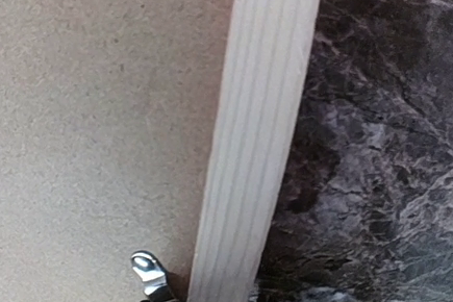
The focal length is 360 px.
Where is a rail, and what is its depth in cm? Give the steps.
Location: (263, 91)
Endpoints: (215, 126), (292, 138)
Size in pixels = √((292 - 215)² + (138 - 126)²) = 78 px
Physical size ≈ 1.6 cm
Distance = focal length · physical size / size in pixels = 360 · 1.6 / 78 = 7.4 cm
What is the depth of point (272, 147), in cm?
7.4
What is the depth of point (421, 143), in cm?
7.6
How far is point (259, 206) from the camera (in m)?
0.08
